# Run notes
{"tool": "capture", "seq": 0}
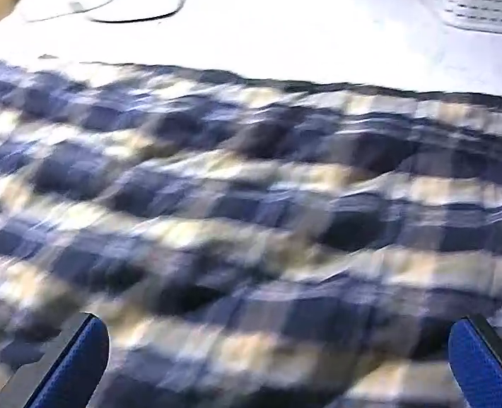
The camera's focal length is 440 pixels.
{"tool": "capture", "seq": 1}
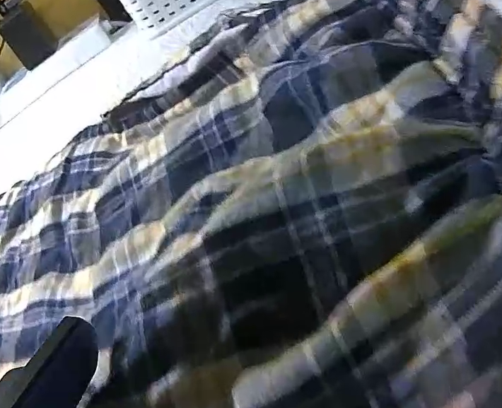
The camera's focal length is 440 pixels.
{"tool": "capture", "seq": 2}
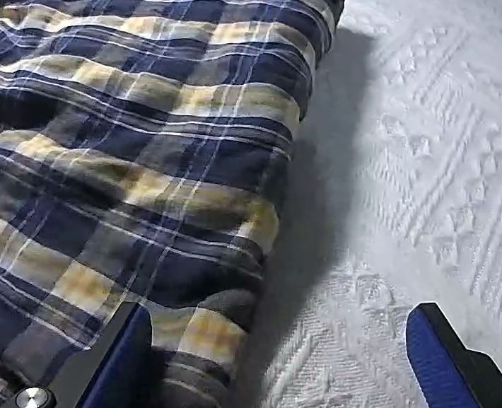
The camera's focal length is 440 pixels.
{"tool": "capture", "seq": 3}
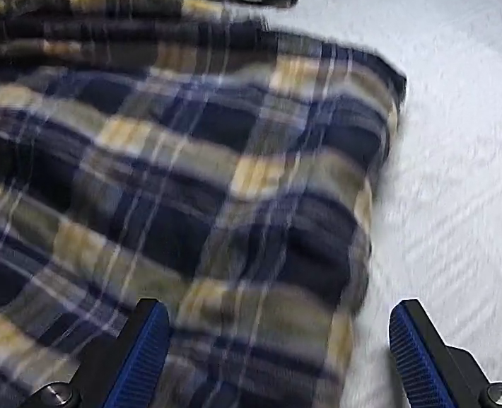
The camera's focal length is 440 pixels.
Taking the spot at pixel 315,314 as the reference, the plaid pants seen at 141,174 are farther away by 1.2 in.
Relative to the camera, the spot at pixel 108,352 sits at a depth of 3.6 in.
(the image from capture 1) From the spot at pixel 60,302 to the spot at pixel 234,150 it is 4.1 in.
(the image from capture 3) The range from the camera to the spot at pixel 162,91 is 6.0 in.
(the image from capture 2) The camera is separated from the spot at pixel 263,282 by 5.8 in.
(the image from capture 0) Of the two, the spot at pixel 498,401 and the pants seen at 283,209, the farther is the pants seen at 283,209.
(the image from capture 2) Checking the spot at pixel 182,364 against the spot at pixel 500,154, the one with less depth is the spot at pixel 182,364.
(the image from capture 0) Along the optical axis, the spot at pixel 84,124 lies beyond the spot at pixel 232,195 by 1.1 in.
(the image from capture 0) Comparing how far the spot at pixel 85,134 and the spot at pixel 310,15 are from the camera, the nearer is the spot at pixel 85,134.
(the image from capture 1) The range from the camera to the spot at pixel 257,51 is 6.1 in.
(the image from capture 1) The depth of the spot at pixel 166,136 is 6.7 in.
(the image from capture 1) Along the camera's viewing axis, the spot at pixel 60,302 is 6.8 in out.
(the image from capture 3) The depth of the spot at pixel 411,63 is 8.3 in.
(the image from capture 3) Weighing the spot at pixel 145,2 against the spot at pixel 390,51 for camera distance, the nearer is the spot at pixel 145,2.
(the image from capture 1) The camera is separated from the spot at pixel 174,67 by 7.5 in.
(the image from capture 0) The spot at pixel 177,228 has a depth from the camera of 7.0 in.
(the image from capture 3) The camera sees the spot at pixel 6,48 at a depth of 6.5 in.
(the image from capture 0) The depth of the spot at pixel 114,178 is 7.8 in.
